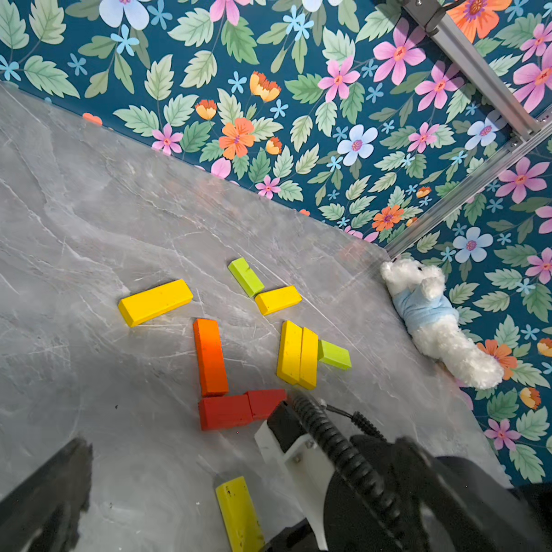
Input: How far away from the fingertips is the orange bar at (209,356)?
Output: 11 inches
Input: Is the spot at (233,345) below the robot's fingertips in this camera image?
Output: no
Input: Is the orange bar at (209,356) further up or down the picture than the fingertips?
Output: up
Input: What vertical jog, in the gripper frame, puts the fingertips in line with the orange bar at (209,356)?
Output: down 6 inches
